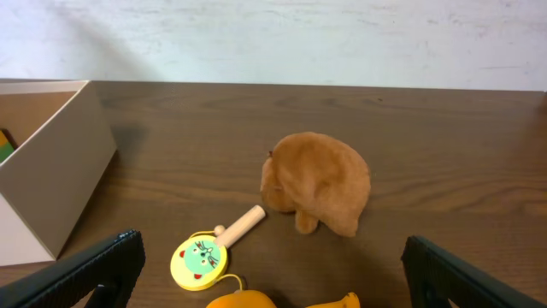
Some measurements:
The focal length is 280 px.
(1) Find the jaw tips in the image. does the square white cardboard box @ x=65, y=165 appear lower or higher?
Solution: Higher
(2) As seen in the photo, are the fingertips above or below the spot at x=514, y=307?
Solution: Above
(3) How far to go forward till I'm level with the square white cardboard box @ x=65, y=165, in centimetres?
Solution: 16.6 cm
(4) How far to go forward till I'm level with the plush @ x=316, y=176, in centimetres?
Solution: 14.3 cm
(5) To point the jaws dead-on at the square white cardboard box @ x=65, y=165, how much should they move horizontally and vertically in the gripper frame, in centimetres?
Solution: 20.2 cm left / 5.2 cm down
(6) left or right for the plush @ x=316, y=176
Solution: Right
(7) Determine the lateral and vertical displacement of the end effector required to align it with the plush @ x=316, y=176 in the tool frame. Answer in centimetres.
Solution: 3.9 cm right / 5.0 cm down
